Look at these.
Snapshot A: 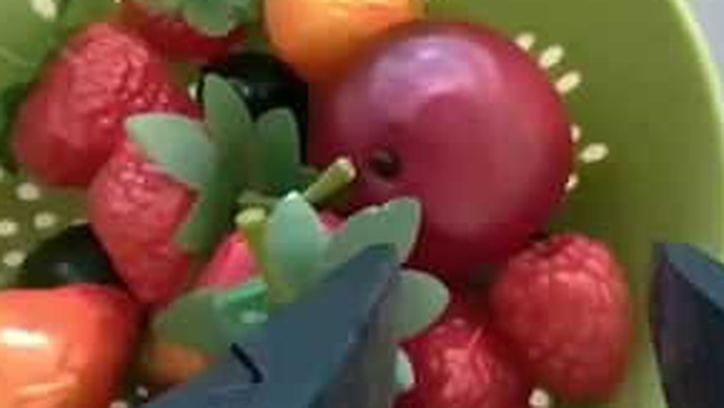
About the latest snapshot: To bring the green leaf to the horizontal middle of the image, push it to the right.
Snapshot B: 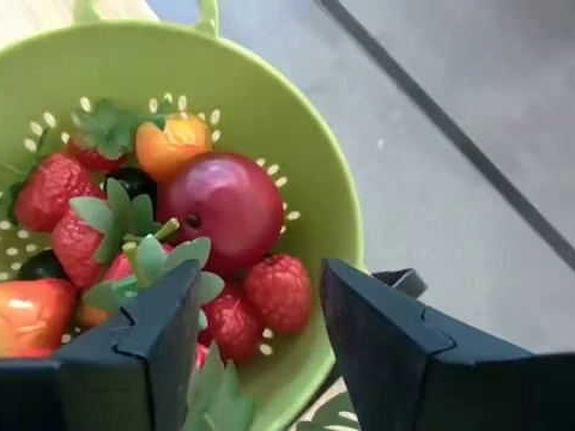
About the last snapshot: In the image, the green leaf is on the left.
